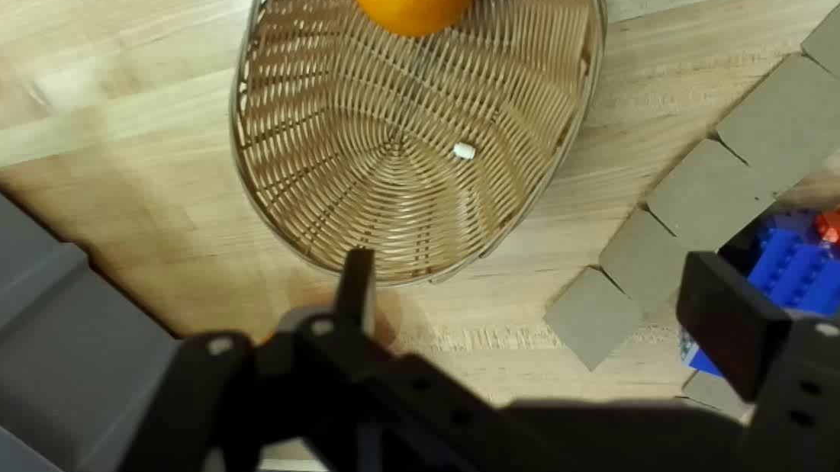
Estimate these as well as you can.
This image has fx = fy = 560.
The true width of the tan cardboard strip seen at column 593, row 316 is 45 mm.
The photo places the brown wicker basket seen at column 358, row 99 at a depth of 322 mm.
